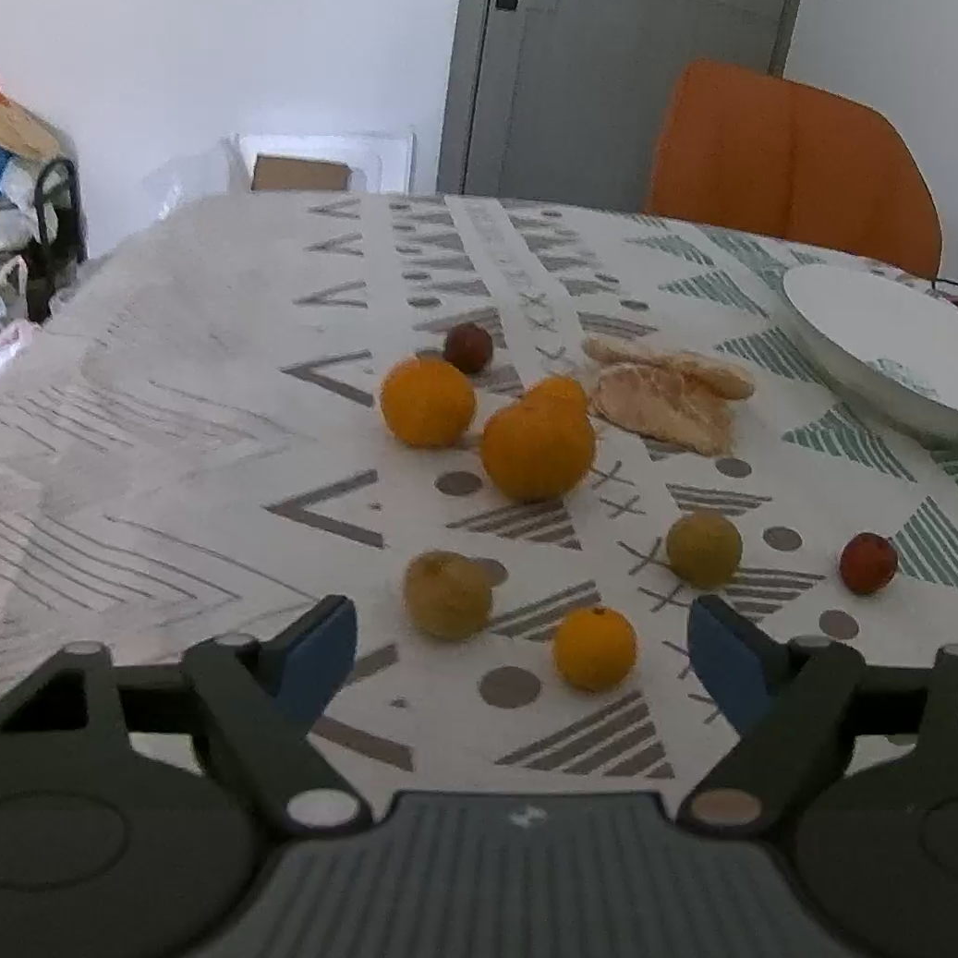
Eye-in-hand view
Operator: If a scanner moves across this frame right to left, which of the small orange fruit seen at (x=428, y=400) or the red fruit seen at (x=868, y=559) gets scanned earlier?
Robot: the red fruit
Operator: Sweeping a sheet leftward across the whole view, which ends up covered first: the small orange fruit seen at (x=428, y=400) or the red fruit seen at (x=868, y=559)?
Robot: the red fruit
Operator: Sorting by position in the frame with the highest in the image listed first, which of the small orange fruit seen at (x=428, y=400) or the red fruit seen at (x=868, y=559) comes first?
Robot: the small orange fruit
